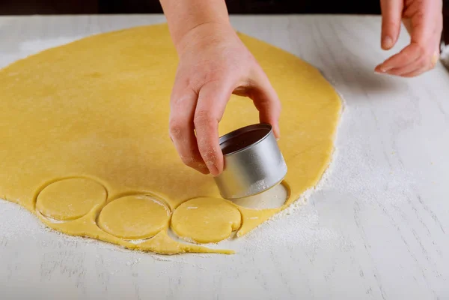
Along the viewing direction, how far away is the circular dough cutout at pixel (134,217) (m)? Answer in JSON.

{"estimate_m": 0.743}

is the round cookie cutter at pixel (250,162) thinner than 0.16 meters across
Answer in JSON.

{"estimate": true}

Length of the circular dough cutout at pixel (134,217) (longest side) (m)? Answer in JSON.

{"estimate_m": 0.069}

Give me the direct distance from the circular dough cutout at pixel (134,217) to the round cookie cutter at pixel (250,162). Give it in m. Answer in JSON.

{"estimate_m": 0.127}

